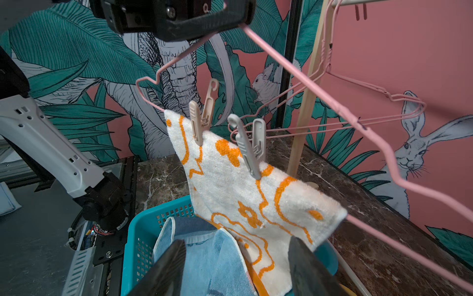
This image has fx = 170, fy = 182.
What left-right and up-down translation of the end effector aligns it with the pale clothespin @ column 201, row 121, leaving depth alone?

left 44 millimeters, then up 26 millimeters

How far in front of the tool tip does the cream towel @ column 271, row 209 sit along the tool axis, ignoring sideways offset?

75 millimeters

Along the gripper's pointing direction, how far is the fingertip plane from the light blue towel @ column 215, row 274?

109 millimeters

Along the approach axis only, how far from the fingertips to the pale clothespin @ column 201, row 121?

141 millimeters

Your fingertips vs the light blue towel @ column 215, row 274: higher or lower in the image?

higher

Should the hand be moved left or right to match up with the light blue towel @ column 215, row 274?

left

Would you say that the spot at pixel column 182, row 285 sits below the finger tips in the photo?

yes

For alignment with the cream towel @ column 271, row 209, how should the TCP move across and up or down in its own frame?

right 40 millimeters, then down 46 millimeters

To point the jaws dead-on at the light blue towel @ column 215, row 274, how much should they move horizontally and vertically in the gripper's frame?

left 34 millimeters, then down 224 millimeters

